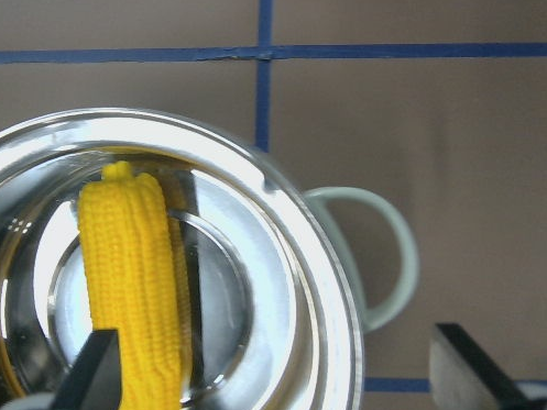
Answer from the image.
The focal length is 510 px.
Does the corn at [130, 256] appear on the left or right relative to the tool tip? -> left
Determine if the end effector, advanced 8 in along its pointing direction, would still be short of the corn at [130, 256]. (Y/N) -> N
